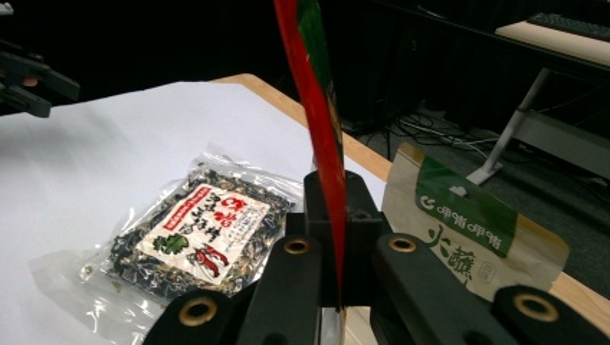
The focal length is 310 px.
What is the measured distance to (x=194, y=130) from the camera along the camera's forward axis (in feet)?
1.724

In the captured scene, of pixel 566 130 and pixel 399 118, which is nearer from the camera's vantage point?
pixel 566 130

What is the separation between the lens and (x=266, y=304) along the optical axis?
2.13 inches

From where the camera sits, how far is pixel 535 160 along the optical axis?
5.888 feet

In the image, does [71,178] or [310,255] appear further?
[71,178]

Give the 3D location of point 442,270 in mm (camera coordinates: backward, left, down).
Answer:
(-61, -27, 19)

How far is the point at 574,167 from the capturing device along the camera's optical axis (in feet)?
5.531

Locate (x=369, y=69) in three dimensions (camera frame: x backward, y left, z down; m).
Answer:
(-1.611, -0.332, -0.532)

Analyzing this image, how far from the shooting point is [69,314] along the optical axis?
28.0 centimetres

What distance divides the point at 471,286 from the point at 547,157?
6.521 ft

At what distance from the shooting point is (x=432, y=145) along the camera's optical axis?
1832 mm

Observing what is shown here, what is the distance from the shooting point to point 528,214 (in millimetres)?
1452

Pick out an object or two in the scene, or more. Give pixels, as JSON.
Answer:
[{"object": "red bag", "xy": [321, 137]}]

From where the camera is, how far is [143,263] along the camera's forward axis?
309mm

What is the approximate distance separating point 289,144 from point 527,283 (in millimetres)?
385

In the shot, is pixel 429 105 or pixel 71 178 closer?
pixel 71 178

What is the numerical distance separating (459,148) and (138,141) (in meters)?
1.789

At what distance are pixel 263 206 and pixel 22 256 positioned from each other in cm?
25.2
